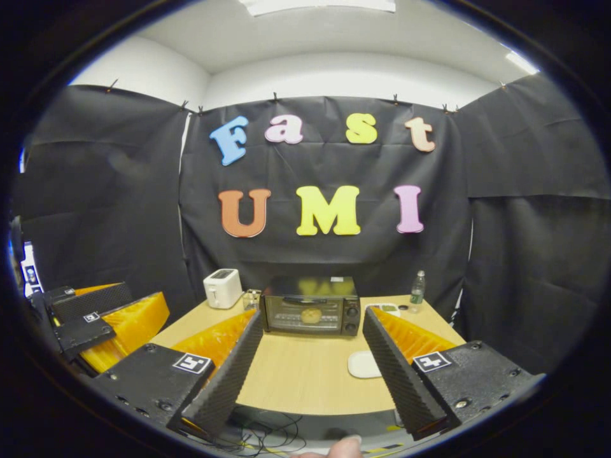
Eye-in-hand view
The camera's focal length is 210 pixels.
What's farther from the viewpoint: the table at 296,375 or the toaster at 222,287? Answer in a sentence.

Seen from the camera, of the table at 296,375 and the toaster at 222,287 the further one is the toaster.

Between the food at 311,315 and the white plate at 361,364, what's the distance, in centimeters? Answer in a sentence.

From the food at 311,315 to the white plate at 361,364 it is 26.7 cm.

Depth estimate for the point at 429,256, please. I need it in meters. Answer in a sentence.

The estimated depth of the point at 429,256 from the camera is 1.057 m.

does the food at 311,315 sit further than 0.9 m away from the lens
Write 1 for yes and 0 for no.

0

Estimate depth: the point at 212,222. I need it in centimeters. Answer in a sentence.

The point at 212,222 lies at roughly 114.0 cm from the camera.

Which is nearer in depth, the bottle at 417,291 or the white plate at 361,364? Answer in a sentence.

Of the bottle at 417,291 and the white plate at 361,364, the lower depth value goes to the white plate.

